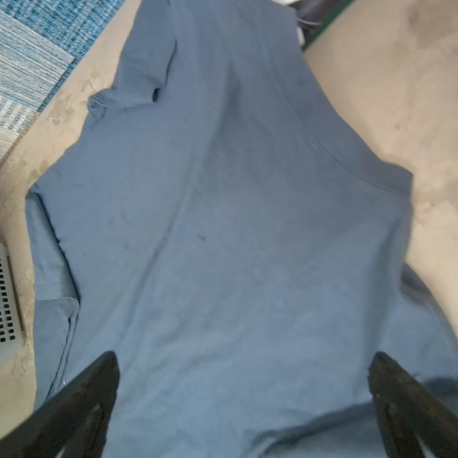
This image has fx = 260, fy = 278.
<question>How far ahead, along the approach direction, is the grey t-shirt seen at (x=219, y=215) from the gripper fingers?
[A] 0.079 m [B] 0.193 m [C] 0.123 m</question>
<answer>B</answer>
<question>Is the grey t-shirt seen at (x=219, y=215) on the left or right of the gripper as seen in the photo?
[A] right [B] left</question>
<answer>B</answer>
